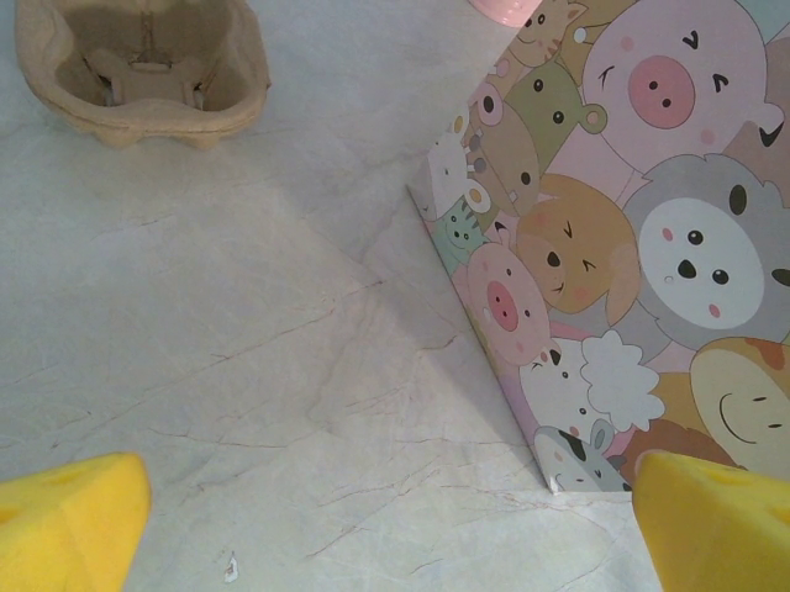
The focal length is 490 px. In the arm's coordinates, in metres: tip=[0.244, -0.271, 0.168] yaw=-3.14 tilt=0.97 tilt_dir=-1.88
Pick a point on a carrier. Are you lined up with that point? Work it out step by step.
Carrier: pixel (142, 63)
Where the gripper would land if lowered vertically: (256, 510)
Error right in the picture ≈ -0.090 m
Error up in the picture ≈ 0.223 m
Picture right, in the arm's axes = (cos(yaw), sin(yaw)) = (cos(-3.14), sin(-3.14)) = (-1.000, -0.002)
Picture up, in the arm's axes = (-sin(yaw), cos(yaw)) = (0.002, -1.000)
Move = error right · picture right + error up · picture up = -0.090 · (-1.000, -0.002) + 0.223 · (0.002, -1.000) = (0.090, -0.223) m
New position = tip + move = (0.244, -0.271) + (0.090, -0.223) = (0.334, -0.494) m
Distance to move = √(0.090² + (-0.223)²) = 0.240 m
Lined up (within 0.02 m)? 0.240 ≥ 0.02, so no
